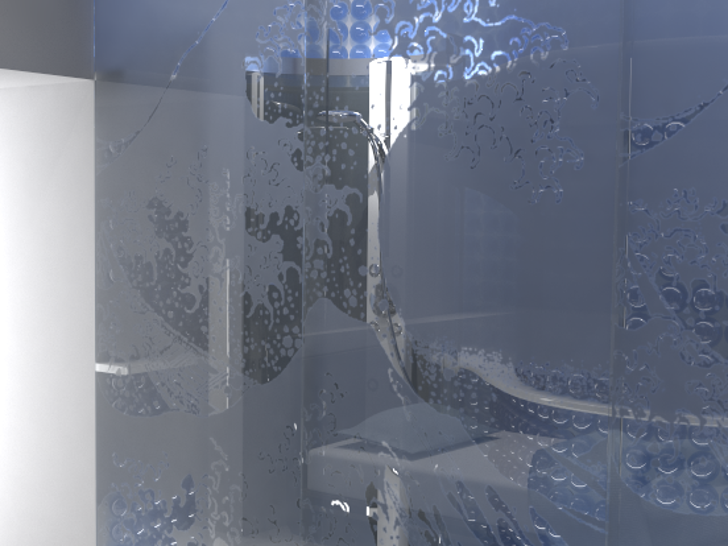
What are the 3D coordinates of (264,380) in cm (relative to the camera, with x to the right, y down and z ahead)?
(-34, 37, 402)

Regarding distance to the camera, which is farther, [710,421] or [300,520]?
[300,520]

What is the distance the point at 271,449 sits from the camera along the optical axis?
401 centimetres

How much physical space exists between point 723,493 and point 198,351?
188 centimetres

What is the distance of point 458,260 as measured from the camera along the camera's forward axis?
11.6 feet

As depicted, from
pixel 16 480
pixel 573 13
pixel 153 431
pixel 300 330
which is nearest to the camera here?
pixel 573 13

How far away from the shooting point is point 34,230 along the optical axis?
184 inches

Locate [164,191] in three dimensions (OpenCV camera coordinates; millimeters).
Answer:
(-731, -297, 4239)

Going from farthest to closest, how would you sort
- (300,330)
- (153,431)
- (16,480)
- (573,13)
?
1. (16,480)
2. (153,431)
3. (300,330)
4. (573,13)

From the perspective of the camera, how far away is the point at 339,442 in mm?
3818

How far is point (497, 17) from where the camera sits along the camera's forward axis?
11.3 ft

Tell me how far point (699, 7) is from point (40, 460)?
3087mm

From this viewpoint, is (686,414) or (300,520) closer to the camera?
(686,414)

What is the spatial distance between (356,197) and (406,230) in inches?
8.4

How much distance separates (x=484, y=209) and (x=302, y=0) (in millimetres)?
970

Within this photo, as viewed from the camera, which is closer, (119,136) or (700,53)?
(700,53)

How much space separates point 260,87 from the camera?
3970 mm

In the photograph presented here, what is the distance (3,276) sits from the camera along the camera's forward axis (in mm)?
4802

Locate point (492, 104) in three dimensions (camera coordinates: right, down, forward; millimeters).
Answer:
(371, -490, 3466)

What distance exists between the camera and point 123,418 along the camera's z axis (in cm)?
441

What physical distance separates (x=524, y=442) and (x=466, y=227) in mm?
653

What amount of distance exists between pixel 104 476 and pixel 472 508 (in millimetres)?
1620

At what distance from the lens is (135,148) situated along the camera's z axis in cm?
431
